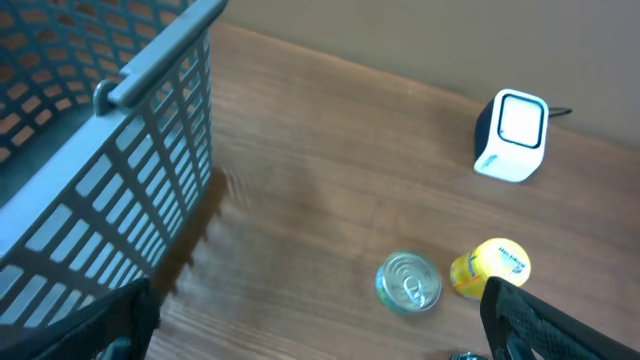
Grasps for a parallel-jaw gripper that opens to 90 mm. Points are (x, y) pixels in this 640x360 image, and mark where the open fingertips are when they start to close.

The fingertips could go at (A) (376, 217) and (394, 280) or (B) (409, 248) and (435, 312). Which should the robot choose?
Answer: B

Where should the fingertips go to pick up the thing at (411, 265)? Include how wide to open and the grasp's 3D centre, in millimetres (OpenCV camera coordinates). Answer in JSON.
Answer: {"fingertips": [[384, 253], [425, 315]], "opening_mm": 90, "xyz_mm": [109, 133, 420]}

